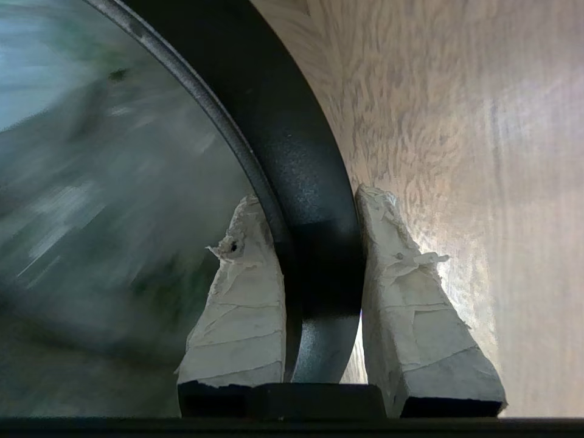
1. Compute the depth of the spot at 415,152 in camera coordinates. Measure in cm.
About 47.5 centimetres.
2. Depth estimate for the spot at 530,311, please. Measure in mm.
About 553 millimetres.
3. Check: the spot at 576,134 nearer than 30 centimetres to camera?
No.
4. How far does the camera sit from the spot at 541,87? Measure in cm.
About 44.1 centimetres.
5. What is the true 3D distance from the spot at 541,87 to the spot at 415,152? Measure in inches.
About 5.9 inches.
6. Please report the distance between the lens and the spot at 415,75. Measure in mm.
About 444 millimetres.
